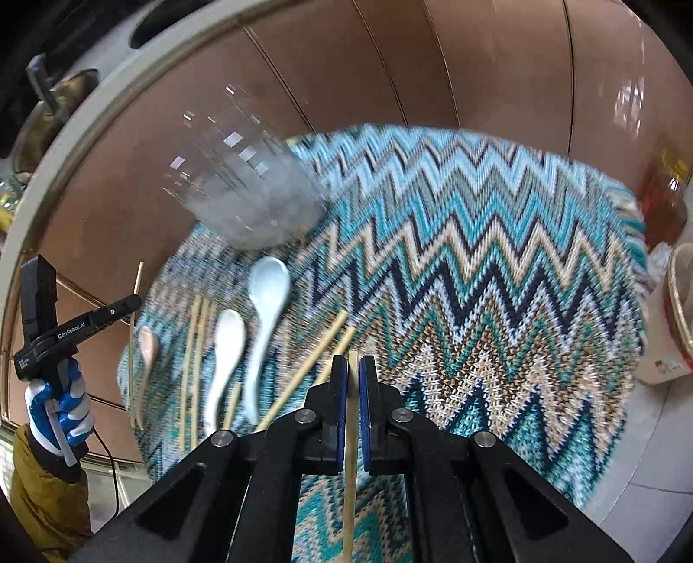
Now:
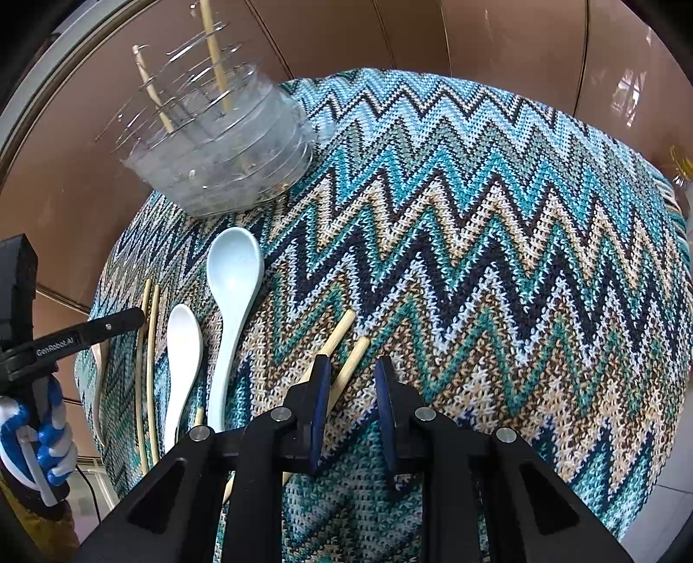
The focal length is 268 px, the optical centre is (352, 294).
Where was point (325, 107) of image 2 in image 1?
[335, 164]
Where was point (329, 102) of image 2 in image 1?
[339, 159]
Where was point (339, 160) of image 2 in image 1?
[343, 209]
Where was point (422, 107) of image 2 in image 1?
[406, 162]
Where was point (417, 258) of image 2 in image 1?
[389, 277]
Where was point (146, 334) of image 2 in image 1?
[196, 335]
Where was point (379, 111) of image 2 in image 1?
[374, 167]
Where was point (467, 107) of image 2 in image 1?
[440, 158]
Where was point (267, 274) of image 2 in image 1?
[292, 289]
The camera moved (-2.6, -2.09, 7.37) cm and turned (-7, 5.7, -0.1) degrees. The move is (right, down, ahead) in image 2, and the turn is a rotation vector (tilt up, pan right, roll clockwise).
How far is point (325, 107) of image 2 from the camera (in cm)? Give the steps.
Same point in image 1: (335, 164)
Lens distortion: too large to triangulate
Depth by eye ≈ 22.8 cm
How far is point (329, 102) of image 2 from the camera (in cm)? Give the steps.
Same point in image 1: (339, 159)
Lens distortion: too large to triangulate
Depth by eye ≈ 22.9 cm
